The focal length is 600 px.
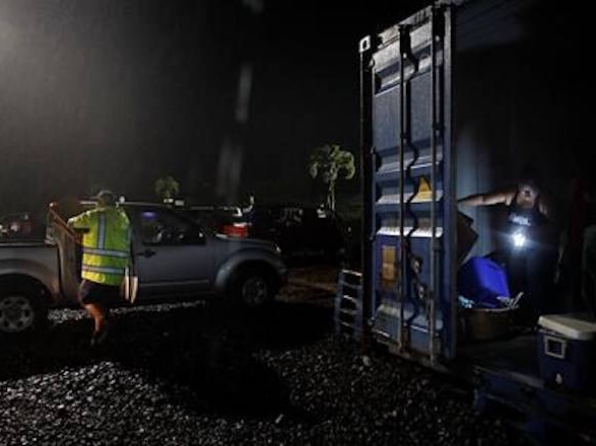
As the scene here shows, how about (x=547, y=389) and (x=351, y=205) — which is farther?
(x=351, y=205)

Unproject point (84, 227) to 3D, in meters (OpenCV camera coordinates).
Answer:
(-2.45, 0.05, 6.91)

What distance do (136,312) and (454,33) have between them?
22.1 ft

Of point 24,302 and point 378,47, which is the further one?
point 24,302

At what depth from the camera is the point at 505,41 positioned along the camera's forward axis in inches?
252

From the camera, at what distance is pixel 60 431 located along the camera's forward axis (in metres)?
4.50

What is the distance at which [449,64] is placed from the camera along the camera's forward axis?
13.9 ft

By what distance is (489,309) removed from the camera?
517 cm

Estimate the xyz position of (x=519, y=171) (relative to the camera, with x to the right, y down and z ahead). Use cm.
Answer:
(258, -60, 695)

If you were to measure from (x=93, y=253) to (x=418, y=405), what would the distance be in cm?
416

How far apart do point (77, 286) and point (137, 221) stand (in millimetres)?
1203

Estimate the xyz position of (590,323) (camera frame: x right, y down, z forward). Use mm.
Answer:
(1691, 584, 3436)

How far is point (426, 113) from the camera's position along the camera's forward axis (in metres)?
4.49

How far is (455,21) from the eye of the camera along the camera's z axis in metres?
4.22

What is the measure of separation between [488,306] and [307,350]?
2084 millimetres

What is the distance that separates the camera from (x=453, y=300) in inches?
166

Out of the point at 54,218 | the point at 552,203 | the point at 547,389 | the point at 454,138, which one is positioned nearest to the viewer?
the point at 547,389

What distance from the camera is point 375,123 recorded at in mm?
5257

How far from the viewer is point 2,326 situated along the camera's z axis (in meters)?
7.42

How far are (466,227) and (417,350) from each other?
4.73ft

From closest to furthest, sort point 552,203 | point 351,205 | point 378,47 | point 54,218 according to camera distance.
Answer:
point 378,47 < point 552,203 < point 54,218 < point 351,205

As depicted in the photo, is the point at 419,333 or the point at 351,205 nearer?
the point at 419,333

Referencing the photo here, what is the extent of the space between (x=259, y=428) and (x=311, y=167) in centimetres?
3225
